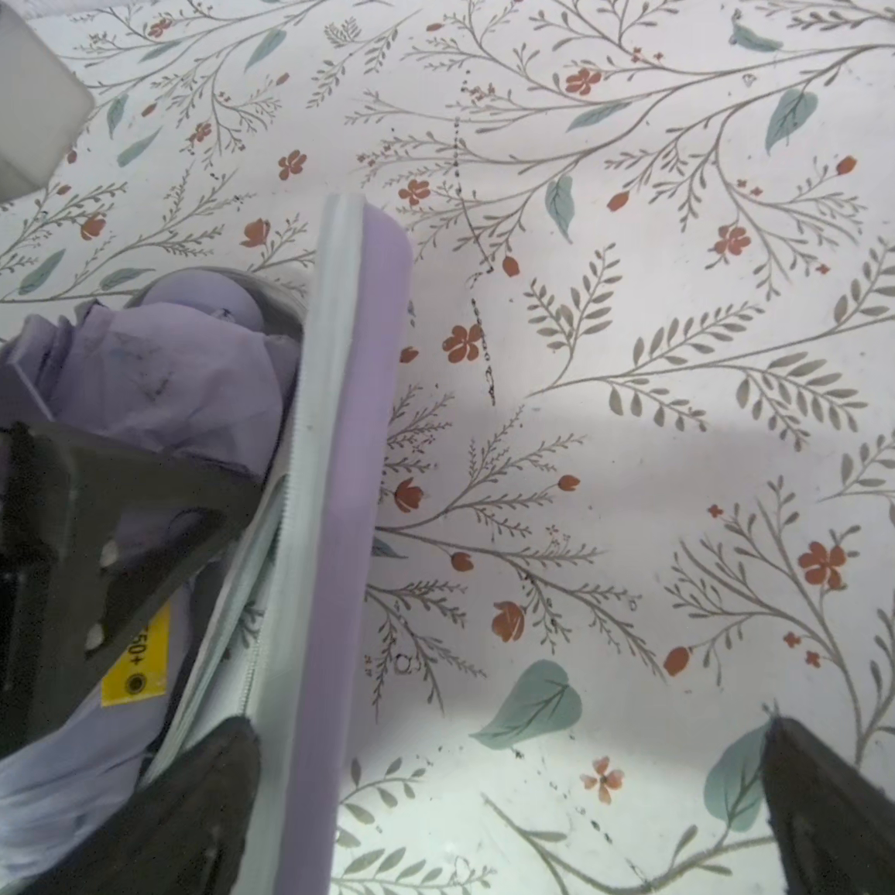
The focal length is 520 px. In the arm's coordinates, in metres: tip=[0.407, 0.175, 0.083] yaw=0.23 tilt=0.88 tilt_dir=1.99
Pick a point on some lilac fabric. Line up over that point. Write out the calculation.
Lilac fabric: pixel (158, 375)
Going straight down, the gripper lands at: (563, 727)
Offset right in the picture: about -0.121 m
Offset up in the picture: about 0.095 m
Picture right, in the arm's axes = (cos(yaw), sin(yaw)) = (cos(0.23), sin(0.23)) = (0.974, 0.228)
Picture up, in the arm's axes = (-sin(yaw), cos(yaw)) = (-0.228, 0.974)
Move = offset right * picture right + offset up * picture up = -0.121 * (0.974, 0.228) + 0.095 * (-0.228, 0.974) = (-0.140, 0.065) m
Target = tip + move = (0.407, 0.175) + (-0.140, 0.065) = (0.267, 0.240) m
Distance to move = sqrt((-0.140)^2 + 0.065^2) = 0.154 m
Already lined up (within 0.02 m)? 0.154 >= 0.02, so no
